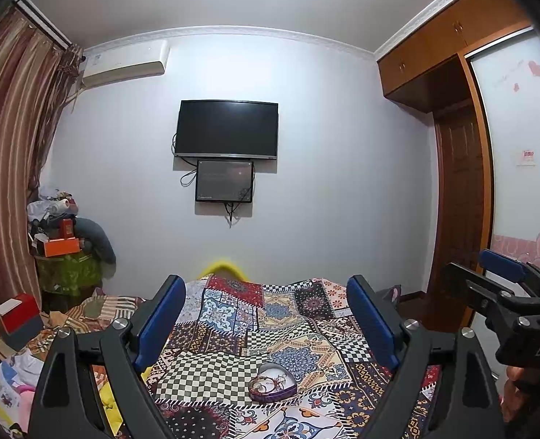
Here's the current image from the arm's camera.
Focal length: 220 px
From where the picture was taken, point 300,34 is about 5 ft away.
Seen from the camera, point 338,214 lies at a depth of 6 ft.
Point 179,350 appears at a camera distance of 2 ft.
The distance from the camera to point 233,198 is 5 ft.
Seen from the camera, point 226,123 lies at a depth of 5 ft.
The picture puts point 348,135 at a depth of 6 ft.
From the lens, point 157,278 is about 5 ft away.
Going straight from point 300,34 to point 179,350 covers 8 ft.
